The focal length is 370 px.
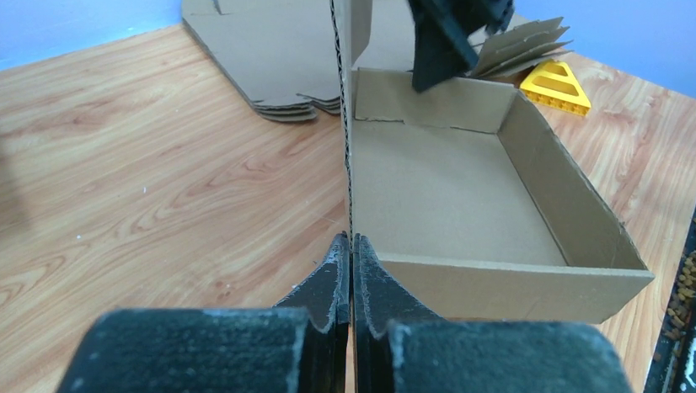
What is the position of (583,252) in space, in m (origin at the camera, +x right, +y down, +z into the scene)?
(0.189, 0.045, 0.285)

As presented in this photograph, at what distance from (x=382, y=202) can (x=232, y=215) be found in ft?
0.446

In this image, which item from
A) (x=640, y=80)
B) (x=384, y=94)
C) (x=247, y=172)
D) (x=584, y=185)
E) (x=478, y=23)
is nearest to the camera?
(x=584, y=185)

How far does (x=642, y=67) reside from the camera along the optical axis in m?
0.608

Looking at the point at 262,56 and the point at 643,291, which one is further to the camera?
the point at 262,56

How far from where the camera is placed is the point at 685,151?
452mm

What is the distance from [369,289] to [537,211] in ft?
1.020

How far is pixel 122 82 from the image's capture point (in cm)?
45.1

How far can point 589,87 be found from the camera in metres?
0.547

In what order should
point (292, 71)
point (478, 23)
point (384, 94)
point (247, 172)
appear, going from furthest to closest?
point (292, 71) > point (384, 94) > point (247, 172) > point (478, 23)

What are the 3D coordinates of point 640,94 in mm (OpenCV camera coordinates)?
(450, -157, 544)

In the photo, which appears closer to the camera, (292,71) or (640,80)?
(292,71)

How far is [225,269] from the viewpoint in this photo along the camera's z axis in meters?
0.290

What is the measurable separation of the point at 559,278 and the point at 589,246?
0.082m

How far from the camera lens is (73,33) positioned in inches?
19.28

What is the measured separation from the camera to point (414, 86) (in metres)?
0.373

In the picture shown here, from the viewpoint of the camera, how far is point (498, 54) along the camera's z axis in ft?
1.651

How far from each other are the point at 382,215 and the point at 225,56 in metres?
0.324

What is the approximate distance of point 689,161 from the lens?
438 millimetres

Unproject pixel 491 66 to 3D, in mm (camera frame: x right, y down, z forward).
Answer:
(205, -185, 515)

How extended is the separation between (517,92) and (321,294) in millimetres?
394

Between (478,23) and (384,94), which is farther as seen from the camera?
(384,94)

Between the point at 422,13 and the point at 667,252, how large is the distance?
0.322 m
